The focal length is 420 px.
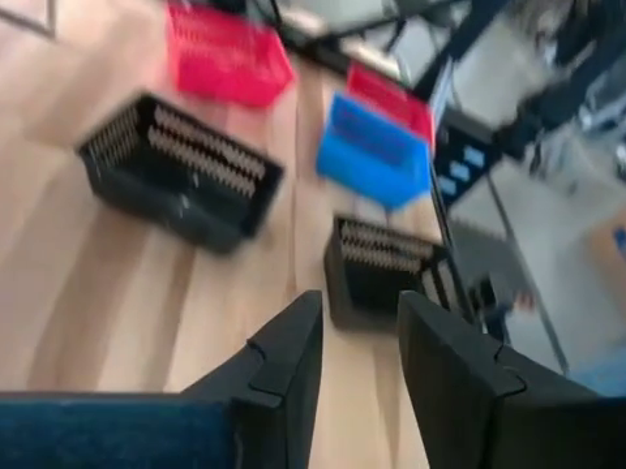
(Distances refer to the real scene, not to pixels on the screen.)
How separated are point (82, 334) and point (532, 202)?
3048 millimetres

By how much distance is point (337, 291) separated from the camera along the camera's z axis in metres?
0.404

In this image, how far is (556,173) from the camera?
3.348 meters

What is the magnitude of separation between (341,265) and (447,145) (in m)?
0.536

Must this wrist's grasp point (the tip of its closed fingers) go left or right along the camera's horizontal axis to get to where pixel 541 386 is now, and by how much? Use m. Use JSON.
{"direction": "right", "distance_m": 0.018}

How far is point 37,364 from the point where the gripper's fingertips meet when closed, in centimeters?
26.9

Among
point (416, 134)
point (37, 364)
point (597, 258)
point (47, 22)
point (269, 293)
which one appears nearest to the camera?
point (37, 364)

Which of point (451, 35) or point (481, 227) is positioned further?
point (481, 227)

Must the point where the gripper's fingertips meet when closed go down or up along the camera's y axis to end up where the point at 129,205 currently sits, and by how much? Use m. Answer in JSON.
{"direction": "up", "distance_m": 0.045}

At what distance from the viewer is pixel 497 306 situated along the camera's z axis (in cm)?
46.0

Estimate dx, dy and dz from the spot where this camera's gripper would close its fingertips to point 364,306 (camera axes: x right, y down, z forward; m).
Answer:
(0.040, 0.055, 0.330)

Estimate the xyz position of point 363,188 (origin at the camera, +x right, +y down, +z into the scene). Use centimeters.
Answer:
(6.6, -6.0, 54.7)

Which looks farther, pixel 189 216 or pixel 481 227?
pixel 481 227

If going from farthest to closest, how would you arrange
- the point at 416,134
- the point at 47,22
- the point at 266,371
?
1. the point at 416,134
2. the point at 47,22
3. the point at 266,371

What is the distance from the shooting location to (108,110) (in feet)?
1.460

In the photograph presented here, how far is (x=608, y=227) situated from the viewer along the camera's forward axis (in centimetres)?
262.1

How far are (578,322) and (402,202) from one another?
7.116ft

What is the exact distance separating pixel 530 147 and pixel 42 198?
2.752ft

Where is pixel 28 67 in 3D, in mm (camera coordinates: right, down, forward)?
(-284, -167, 430)

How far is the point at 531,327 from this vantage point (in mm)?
2013

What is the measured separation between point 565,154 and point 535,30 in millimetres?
1160

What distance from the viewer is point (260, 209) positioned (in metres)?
0.401

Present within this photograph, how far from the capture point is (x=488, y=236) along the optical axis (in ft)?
7.698

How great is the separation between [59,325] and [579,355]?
92.65 inches

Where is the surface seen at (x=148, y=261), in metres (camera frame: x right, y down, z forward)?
(-0.139, 0.023, 0.362)

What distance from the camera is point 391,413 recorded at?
38.1 centimetres

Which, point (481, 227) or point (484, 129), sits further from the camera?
point (481, 227)
